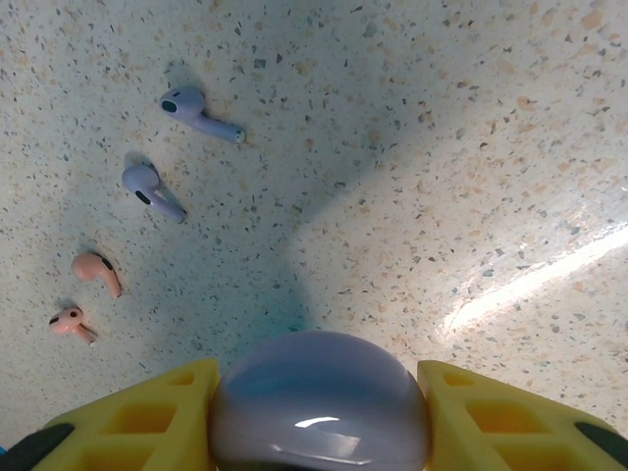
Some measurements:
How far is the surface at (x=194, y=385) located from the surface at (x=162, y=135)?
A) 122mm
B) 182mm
A
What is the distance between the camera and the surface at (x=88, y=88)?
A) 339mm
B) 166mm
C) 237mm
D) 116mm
B
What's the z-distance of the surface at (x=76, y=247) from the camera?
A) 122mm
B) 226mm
B
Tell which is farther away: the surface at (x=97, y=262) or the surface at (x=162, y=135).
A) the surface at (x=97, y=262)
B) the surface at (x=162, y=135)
A
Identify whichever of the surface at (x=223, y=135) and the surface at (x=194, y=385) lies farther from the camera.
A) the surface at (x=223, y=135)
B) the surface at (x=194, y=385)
A
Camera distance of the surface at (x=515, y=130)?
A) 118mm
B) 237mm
A
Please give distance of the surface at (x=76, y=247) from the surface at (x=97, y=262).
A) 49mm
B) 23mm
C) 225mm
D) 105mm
B
